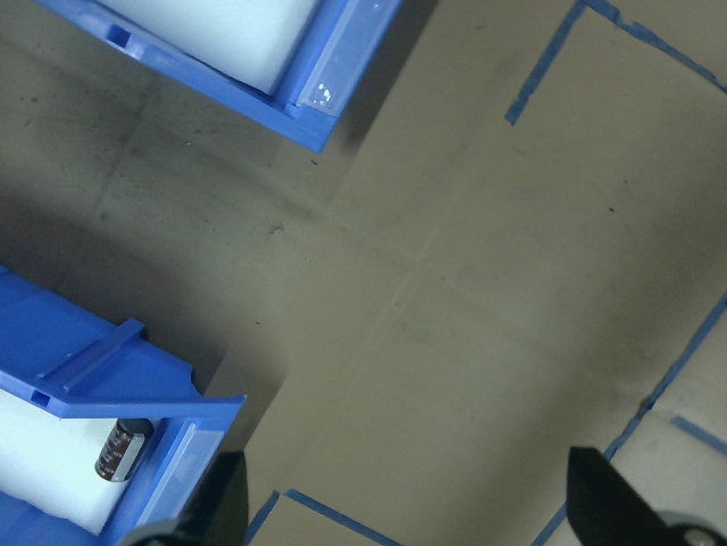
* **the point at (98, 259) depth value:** 43.4 cm
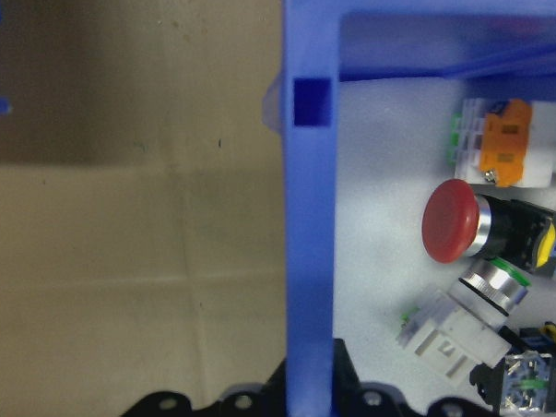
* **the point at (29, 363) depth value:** 37.7 cm
